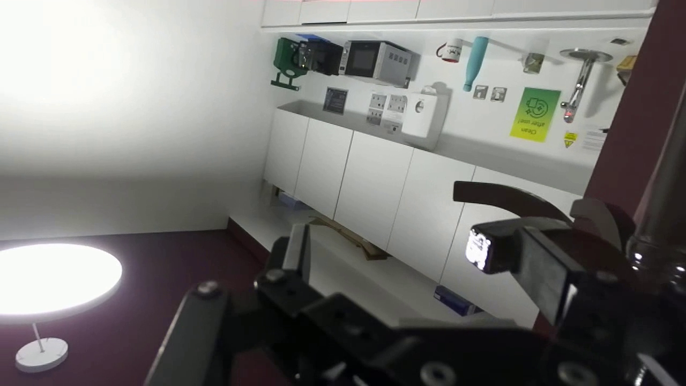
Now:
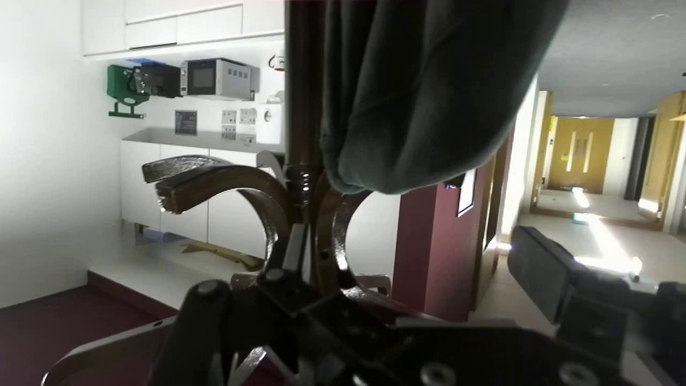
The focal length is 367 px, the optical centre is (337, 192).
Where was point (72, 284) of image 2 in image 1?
[215, 227]
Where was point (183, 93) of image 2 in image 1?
[341, 72]
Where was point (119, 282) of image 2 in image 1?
[251, 235]
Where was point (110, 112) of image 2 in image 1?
[272, 81]
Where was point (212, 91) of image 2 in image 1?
[370, 74]
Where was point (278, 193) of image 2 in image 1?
moved
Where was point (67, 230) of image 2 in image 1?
[220, 180]
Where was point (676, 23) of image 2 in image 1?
out of view
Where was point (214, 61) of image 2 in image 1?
[378, 43]
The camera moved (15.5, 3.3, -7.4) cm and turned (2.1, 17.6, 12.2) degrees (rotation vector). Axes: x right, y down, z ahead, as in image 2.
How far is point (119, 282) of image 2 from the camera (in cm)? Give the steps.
In image 1: (251, 235)
Lens distortion: small
Without the rotation = (251, 235) rotated by (-2.1, -17.6, -12.2) degrees = (133, 288)
Shift in x = 133 − 119 = 14 px
Pixels from centre = 133 − 337 = -204 px
Depth = (focal length × move right − pixels from centre × move ahead) / shift = (367 × 15.5 − (-204) × (-7.4)) / 14 = (5688.5 − 1509.6) / 14 = 4178.9 / 14 = 298.5 cm
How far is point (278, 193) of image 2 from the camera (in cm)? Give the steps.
In image 1: it moved, so can't triangulate
Depth ≈ 29.9 cm
